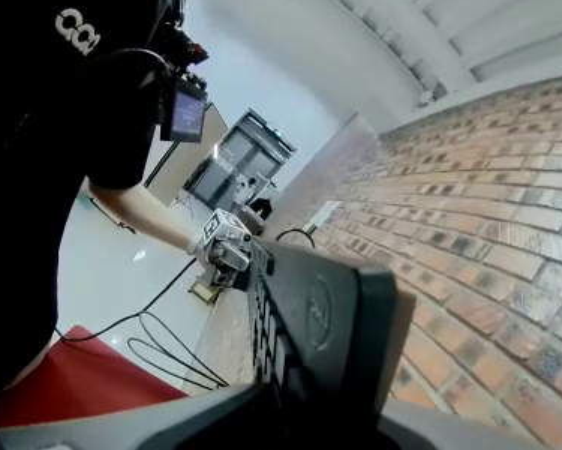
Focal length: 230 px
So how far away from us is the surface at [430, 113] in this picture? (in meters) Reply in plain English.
The surface at [430, 113] sits 1.247 meters from the camera.
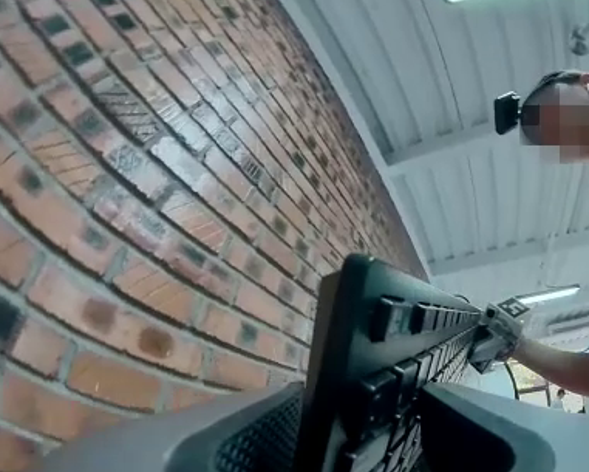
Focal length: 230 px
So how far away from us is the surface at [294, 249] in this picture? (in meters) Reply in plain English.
The surface at [294, 249] sits 0.552 meters from the camera.
